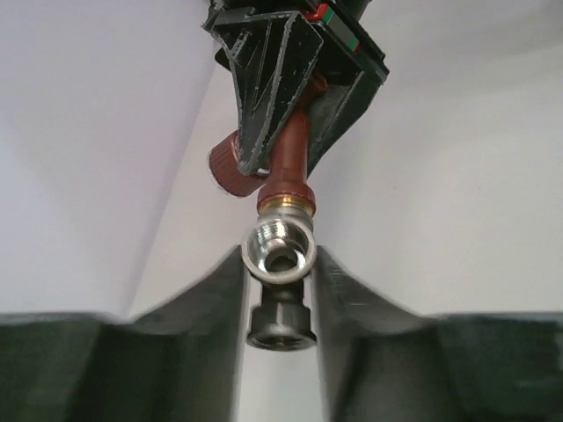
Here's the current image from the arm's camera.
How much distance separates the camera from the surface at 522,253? About 31.7 cm from the camera.
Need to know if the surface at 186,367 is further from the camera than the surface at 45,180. No
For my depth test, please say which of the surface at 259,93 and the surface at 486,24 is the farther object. The surface at 486,24 is more distant.
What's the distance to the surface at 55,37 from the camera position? 61.0 cm.
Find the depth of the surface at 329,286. About 9.9 cm.
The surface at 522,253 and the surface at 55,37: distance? Around 78.4 cm, point to point.
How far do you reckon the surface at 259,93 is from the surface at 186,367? Looks like 15.2 cm.
